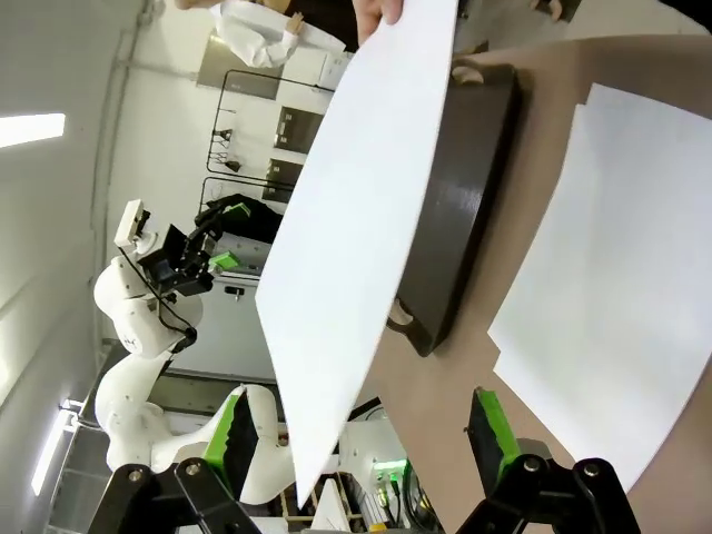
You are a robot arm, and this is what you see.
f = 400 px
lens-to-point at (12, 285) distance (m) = 2.14
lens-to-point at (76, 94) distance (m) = 2.53
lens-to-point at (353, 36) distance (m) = 1.70
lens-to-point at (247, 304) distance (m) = 4.62
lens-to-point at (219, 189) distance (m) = 4.02
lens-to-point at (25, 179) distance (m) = 2.10
